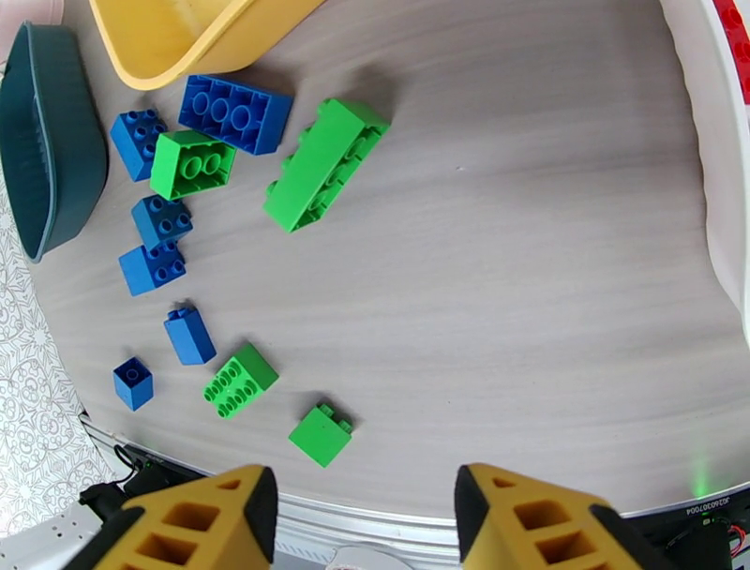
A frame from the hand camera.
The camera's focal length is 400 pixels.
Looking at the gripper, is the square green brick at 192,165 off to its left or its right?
left
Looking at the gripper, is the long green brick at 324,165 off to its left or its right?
left
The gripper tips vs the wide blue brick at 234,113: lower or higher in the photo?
lower
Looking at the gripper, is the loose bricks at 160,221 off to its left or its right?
left
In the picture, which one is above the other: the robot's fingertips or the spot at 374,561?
the robot's fingertips
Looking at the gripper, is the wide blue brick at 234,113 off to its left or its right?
left
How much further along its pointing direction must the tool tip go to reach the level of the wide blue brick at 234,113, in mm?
about 139 millimeters
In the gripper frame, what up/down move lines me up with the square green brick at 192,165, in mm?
up: 57 millimeters
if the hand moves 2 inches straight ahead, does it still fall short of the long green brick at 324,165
yes
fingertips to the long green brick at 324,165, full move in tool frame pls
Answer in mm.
left: 22 millimeters; up: 58 millimeters; forward: 107 millimeters
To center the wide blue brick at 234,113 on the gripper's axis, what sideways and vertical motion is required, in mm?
left: 71 millimeters; up: 82 millimeters
